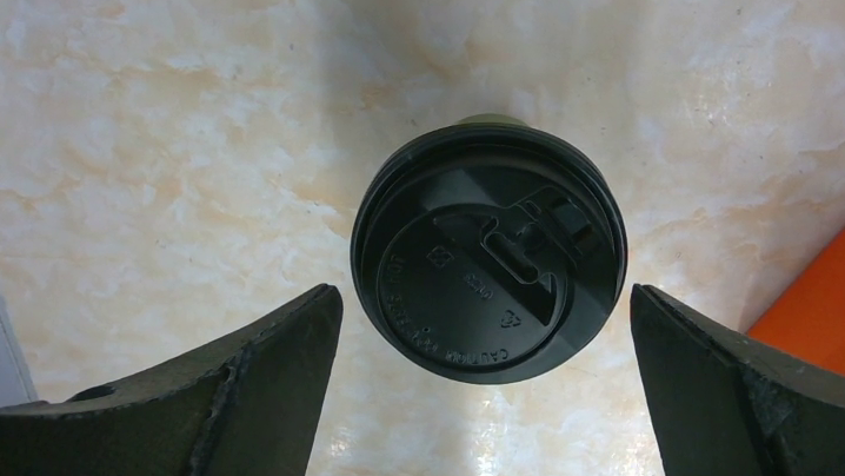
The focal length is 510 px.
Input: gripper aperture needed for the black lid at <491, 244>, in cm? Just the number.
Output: 8.4
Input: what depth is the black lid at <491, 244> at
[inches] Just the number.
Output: 5.8
